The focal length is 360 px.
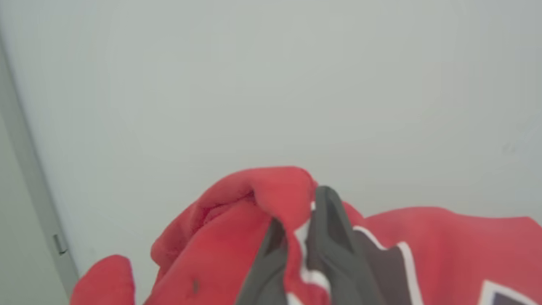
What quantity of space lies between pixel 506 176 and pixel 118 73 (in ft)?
1.72

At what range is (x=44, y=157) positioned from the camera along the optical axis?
22.62 inches

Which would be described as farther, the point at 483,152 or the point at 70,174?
the point at 70,174

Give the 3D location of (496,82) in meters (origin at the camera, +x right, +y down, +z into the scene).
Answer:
(0.265, -0.084, 0.390)

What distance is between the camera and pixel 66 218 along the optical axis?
603mm

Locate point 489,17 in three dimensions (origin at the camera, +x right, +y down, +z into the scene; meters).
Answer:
(0.242, -0.153, 0.372)

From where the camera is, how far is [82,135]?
0.55m

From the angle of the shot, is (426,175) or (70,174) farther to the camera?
(70,174)

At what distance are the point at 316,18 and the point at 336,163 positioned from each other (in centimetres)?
18.0

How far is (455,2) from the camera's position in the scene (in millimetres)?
377

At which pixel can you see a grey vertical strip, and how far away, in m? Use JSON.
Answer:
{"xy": [17, 133], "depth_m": 0.535}

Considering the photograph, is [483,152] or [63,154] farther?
[63,154]

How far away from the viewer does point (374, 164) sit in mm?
455

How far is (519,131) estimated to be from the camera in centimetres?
39.8

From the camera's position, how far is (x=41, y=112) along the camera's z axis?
0.55 m

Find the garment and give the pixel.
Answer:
[213,300]

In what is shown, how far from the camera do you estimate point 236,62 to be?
1.515 feet

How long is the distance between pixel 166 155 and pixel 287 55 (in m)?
0.22

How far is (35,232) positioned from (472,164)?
0.62 m
